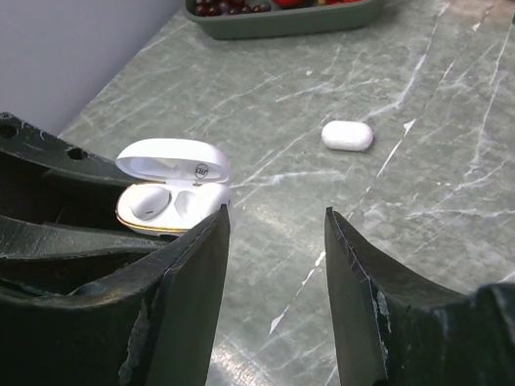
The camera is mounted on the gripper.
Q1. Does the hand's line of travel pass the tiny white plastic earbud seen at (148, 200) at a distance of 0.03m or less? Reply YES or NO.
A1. NO.

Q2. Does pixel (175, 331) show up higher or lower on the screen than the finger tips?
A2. In the shot, pixel (175, 331) appears lower than the finger tips.

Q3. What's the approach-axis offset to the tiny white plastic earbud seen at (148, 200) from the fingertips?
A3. The fingertips would draw level with the tiny white plastic earbud seen at (148, 200) after a forward move of 19mm.

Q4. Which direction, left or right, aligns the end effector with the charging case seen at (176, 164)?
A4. Measured against the claw, the charging case seen at (176, 164) lies left.

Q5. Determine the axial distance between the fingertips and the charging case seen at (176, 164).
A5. Along the gripper's pointing direction, the charging case seen at (176, 164) lies ahead of the fingertips by 33mm.

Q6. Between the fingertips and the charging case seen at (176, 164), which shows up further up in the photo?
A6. In the photo, the charging case seen at (176, 164) appears further up.

